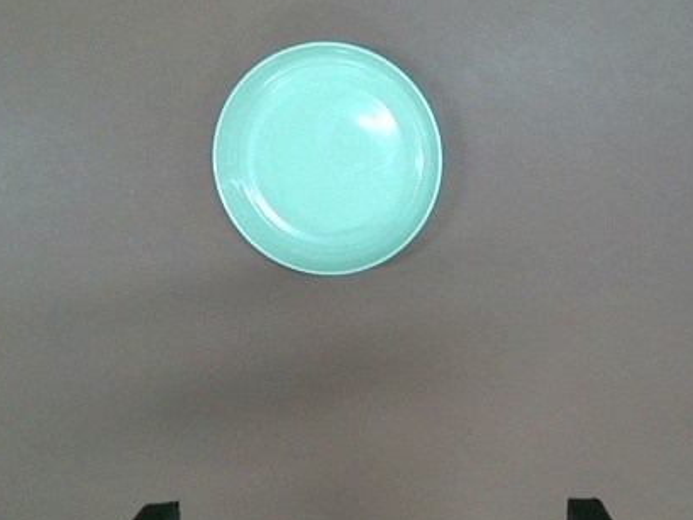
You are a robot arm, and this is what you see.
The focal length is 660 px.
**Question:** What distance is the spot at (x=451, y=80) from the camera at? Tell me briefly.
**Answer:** The camera is separated from the spot at (x=451, y=80) by 572mm.

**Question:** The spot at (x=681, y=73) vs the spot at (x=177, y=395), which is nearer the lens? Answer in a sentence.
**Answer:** Checking the spot at (x=681, y=73) against the spot at (x=177, y=395), the one with less depth is the spot at (x=681, y=73).

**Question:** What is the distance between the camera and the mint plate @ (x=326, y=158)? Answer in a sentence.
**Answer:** The distance between the lens and the mint plate @ (x=326, y=158) is 595mm.

